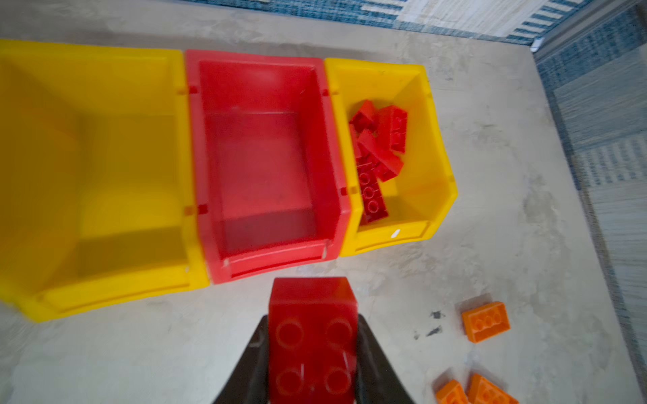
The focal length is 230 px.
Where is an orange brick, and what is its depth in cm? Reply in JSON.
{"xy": [486, 322], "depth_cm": 29.4}
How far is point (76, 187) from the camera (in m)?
0.203
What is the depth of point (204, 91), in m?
0.195
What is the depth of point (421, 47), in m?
0.367
